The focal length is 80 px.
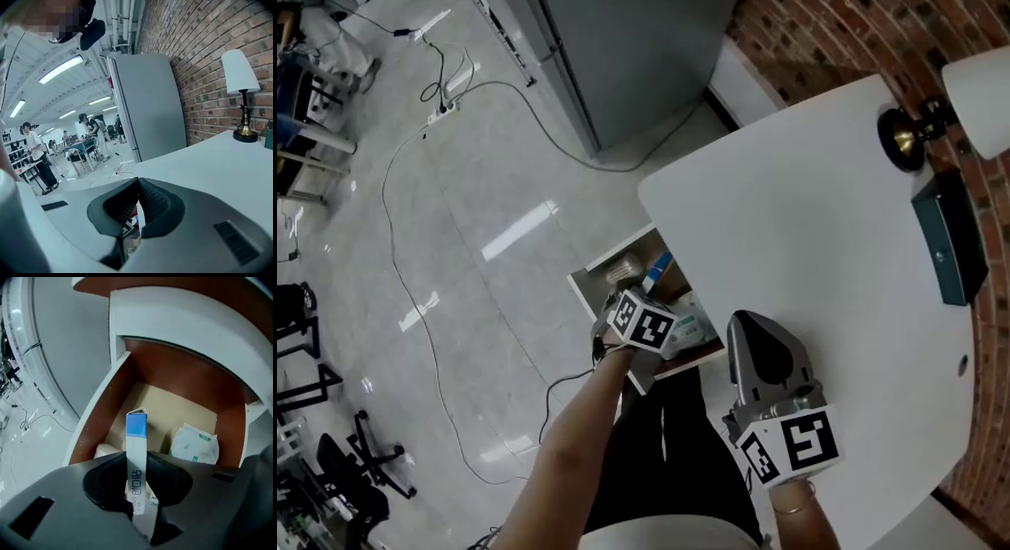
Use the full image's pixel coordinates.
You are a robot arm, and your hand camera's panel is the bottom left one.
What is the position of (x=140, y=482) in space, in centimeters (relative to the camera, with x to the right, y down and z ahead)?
(0.5, 8.5, 8.2)

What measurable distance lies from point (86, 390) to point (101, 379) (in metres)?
0.217

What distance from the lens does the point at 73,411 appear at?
511mm

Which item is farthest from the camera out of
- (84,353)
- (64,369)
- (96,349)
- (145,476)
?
(96,349)

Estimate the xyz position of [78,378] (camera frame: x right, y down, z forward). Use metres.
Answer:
(-0.408, -0.248, 0.464)

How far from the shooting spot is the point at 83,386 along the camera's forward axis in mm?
545

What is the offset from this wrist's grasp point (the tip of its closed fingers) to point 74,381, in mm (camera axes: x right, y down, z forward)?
(-428, -269, 329)

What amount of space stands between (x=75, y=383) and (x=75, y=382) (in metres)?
0.011

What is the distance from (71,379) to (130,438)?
587mm

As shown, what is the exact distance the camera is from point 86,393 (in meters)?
0.593

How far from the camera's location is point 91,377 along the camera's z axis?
1.903 ft

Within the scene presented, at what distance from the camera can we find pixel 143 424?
0.292ft

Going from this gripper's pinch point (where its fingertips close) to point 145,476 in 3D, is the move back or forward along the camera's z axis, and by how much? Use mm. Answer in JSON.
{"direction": "back", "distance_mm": 29}

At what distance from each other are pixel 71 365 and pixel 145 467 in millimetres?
624

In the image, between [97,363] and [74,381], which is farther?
[97,363]

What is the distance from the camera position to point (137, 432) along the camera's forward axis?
8.7cm

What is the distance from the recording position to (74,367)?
405mm

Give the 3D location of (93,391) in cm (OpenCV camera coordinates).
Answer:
(-39.7, -20.2, 69.0)

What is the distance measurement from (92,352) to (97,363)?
0.108m

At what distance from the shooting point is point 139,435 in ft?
0.286

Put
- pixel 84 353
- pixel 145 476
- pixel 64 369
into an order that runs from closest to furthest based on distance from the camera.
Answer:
pixel 145 476 < pixel 64 369 < pixel 84 353

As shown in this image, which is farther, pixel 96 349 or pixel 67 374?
pixel 96 349

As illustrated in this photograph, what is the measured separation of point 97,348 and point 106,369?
23.6cm

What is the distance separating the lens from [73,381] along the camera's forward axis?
43.7cm

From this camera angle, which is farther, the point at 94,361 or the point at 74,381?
the point at 94,361

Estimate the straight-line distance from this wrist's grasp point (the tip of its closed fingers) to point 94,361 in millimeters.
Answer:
728
